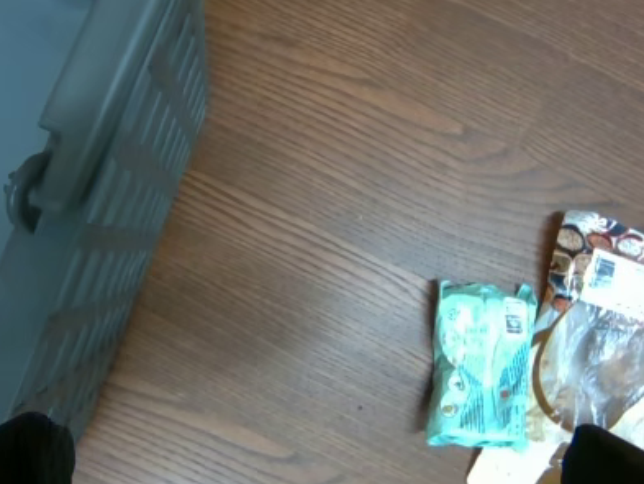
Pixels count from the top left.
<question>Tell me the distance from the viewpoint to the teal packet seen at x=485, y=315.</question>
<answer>389 mm</answer>
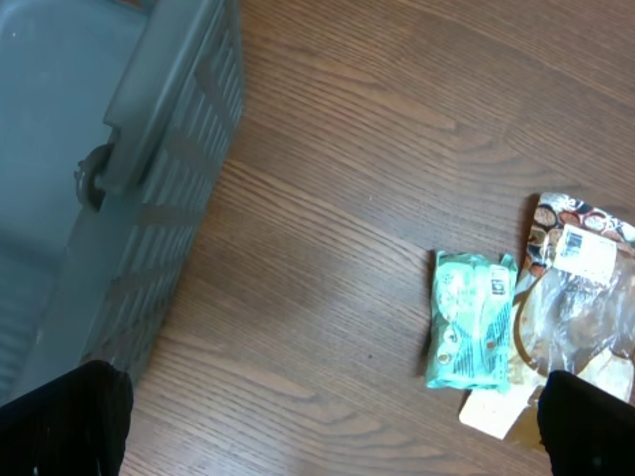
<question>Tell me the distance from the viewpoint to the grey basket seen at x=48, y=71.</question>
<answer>381 mm</answer>
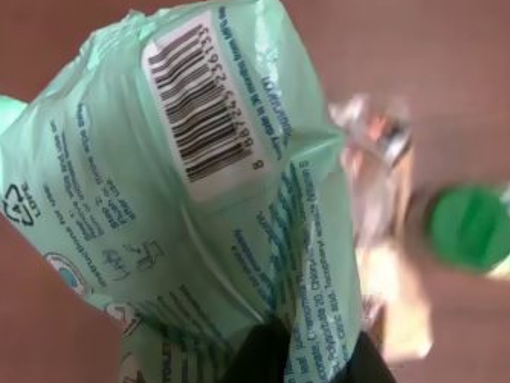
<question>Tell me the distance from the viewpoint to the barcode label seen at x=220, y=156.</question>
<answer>90 mm</answer>
